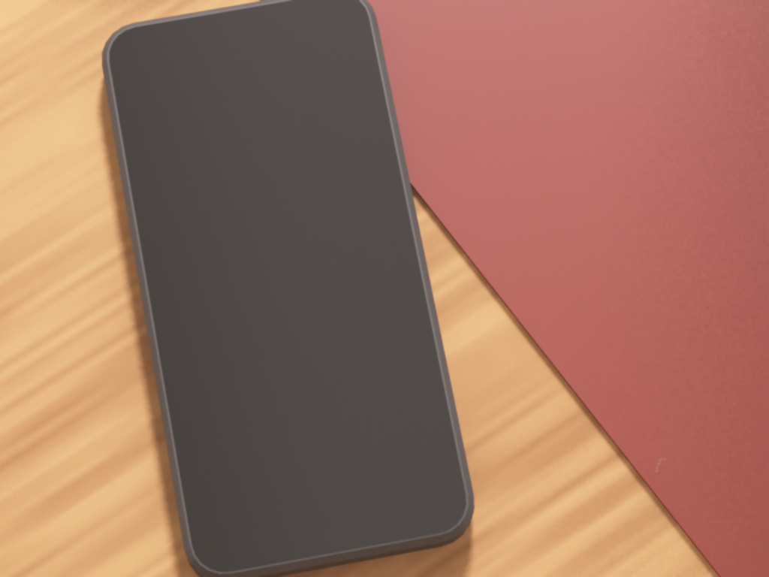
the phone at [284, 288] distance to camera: 655 mm
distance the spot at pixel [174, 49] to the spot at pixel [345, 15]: 43 mm
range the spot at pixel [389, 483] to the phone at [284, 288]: 54 mm
